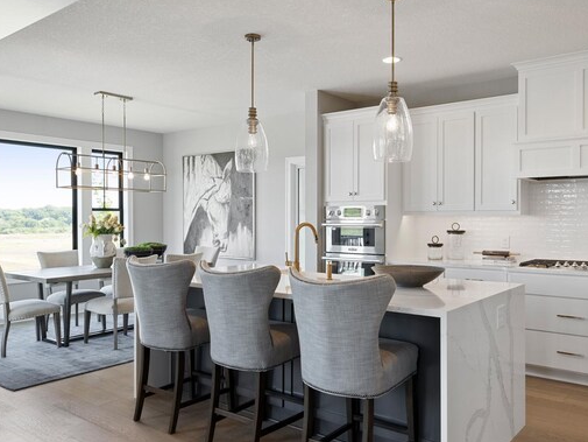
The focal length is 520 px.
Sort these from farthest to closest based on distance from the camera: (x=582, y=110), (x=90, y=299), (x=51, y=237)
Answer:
1. (x=51, y=237)
2. (x=90, y=299)
3. (x=582, y=110)

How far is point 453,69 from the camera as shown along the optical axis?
14.7 ft

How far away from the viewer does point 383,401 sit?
280cm

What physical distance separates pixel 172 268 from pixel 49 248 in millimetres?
4871

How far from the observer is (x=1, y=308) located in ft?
16.5

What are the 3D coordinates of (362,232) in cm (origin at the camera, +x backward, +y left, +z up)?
(-512, -69, -12)

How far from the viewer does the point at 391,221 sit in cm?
506

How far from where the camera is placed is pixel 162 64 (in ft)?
14.8

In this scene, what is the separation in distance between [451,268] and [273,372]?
2.03 meters

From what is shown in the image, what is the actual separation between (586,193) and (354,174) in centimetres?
212

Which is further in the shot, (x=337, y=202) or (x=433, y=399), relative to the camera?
(x=337, y=202)

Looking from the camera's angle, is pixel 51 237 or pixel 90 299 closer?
pixel 90 299

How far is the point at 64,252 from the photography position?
631 cm

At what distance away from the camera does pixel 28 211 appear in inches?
273

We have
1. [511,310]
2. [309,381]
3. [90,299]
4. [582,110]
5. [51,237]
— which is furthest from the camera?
[51,237]

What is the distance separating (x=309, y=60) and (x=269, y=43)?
0.49m

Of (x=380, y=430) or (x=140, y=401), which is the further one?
(x=140, y=401)

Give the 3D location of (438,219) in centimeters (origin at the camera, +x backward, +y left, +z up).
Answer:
(-524, -149, 1)

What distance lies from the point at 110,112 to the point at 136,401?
4298mm

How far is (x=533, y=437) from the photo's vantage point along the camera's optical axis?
298cm

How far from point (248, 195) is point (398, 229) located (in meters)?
2.55

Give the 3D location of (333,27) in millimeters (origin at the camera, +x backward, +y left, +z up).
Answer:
(-3549, -274, 1324)

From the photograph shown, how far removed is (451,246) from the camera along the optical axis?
507 centimetres
